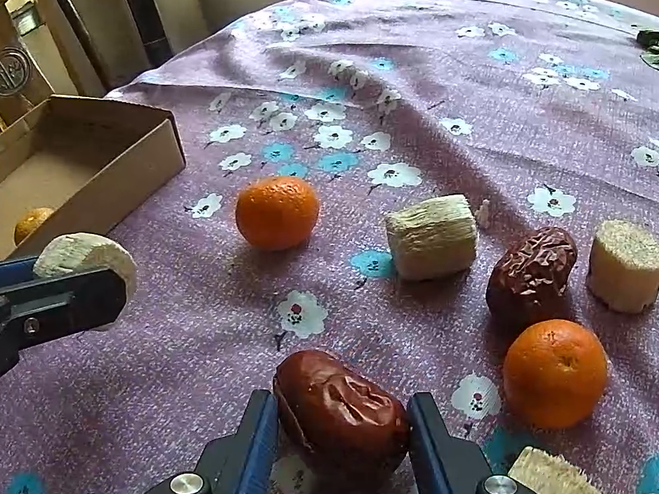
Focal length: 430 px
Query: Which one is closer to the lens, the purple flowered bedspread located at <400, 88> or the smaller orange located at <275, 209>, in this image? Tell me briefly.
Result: Going with the smaller orange.
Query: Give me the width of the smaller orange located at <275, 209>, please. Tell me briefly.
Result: 36 mm
